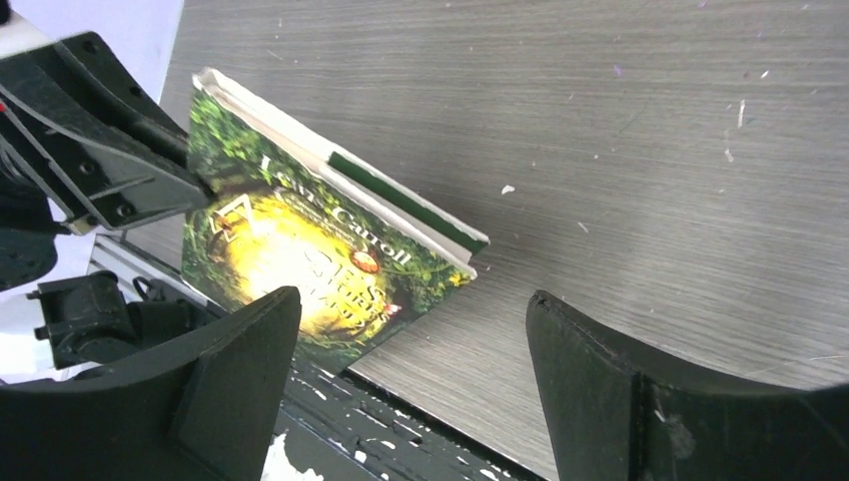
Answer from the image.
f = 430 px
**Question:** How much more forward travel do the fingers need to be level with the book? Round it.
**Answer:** 7 cm ahead.

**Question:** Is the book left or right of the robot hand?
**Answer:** The answer is left.

